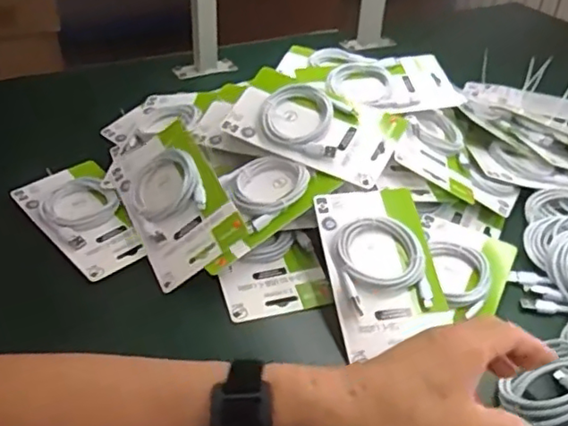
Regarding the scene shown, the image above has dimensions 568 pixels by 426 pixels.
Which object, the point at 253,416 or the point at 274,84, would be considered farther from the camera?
the point at 274,84

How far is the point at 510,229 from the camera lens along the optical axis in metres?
0.664

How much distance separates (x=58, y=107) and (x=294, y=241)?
48.7 centimetres

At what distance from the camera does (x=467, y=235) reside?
0.634m

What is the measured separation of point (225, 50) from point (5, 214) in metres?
0.484

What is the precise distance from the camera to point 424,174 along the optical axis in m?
0.647

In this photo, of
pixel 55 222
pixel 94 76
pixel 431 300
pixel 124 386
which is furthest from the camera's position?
pixel 94 76

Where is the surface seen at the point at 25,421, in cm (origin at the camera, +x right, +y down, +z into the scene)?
(-13.9, 11.2, 32.7)

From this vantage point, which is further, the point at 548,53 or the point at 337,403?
the point at 548,53

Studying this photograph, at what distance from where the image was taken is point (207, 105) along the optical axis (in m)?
0.754

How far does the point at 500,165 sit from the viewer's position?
730 mm

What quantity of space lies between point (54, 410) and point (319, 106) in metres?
0.438

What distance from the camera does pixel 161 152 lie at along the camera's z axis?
653 mm

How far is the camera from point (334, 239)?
1.897 ft

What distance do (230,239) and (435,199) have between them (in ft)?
0.750

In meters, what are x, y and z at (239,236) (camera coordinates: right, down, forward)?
(-0.043, 0.023, 0.578)

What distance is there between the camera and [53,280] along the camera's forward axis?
2.870 ft

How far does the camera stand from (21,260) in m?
0.858

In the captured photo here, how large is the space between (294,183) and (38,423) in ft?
1.197

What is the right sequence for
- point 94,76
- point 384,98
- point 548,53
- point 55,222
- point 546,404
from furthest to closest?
point 548,53 → point 94,76 → point 384,98 → point 55,222 → point 546,404

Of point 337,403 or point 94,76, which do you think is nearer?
point 337,403

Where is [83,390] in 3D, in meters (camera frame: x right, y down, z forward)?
(-0.111, 0.098, 0.335)

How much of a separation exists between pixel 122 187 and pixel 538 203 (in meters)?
0.471
